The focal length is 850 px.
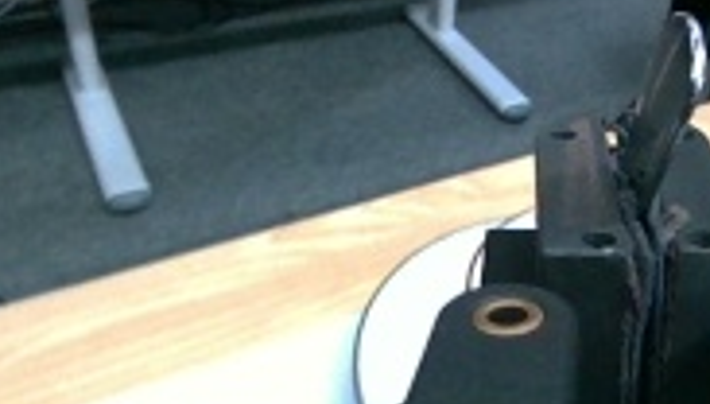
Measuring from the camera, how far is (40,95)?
5.786 ft

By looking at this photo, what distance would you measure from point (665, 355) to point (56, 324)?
1.276ft

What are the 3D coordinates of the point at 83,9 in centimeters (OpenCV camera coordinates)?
(-47.2, -34.6, 162.0)

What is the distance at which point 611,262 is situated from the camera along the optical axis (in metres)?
0.079

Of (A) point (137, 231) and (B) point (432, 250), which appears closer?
(B) point (432, 250)

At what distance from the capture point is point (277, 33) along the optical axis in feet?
6.440

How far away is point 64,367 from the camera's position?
0.410 metres

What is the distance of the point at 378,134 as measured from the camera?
5.371ft

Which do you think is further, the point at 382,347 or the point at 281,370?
the point at 281,370

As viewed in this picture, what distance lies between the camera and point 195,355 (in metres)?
0.412

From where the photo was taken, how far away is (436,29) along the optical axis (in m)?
1.862

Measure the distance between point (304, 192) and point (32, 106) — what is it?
0.583 meters

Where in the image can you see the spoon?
[673, 79]

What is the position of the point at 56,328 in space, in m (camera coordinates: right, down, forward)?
(-0.133, 0.057, 0.428)

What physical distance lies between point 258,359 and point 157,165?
1238 millimetres

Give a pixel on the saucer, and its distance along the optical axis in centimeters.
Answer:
(397, 312), 36.6 centimeters

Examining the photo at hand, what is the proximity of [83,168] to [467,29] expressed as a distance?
902mm

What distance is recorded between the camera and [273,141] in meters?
1.621

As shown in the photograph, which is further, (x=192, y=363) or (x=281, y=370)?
(x=192, y=363)
